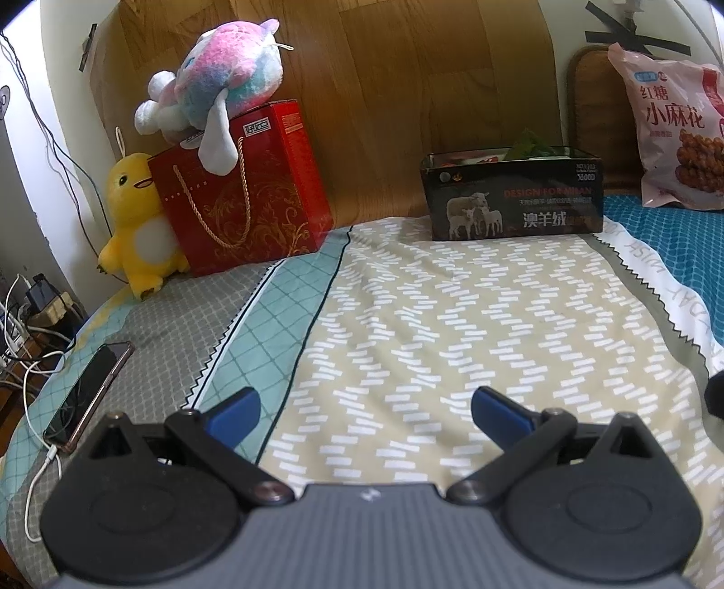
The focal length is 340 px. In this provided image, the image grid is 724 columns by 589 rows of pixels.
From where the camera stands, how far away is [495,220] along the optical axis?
0.316 m

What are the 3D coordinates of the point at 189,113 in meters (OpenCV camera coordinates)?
(-0.196, -0.213, 0.280)

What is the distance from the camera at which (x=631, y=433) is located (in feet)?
0.217

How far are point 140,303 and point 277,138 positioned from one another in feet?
1.011

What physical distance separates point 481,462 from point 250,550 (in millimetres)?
130

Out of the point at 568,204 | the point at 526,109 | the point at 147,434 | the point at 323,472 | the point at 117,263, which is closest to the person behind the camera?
the point at 147,434

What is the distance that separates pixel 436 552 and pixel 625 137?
0.526 m

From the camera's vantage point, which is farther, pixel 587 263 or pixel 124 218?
pixel 124 218

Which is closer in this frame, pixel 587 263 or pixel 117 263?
pixel 587 263

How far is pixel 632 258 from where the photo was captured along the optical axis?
23.5cm

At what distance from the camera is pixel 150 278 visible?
422 millimetres

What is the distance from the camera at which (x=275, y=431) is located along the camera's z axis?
0.187 meters

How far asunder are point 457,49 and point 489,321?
0.338 meters

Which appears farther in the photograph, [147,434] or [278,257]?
[278,257]

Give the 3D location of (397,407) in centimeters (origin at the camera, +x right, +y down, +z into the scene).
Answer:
(1.5, 5.4, 18.4)

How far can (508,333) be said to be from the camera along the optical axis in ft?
0.690

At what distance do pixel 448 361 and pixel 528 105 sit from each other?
362 millimetres

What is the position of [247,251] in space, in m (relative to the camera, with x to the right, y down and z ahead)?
(-0.160, -0.077, 0.412)

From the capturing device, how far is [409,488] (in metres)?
0.060

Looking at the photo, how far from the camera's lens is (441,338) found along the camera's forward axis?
0.224 m

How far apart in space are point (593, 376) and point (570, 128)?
1.221ft

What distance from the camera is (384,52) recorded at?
12.87 inches

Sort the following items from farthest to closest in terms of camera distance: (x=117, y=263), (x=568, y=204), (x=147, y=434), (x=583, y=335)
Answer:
(x=117, y=263) → (x=568, y=204) → (x=583, y=335) → (x=147, y=434)
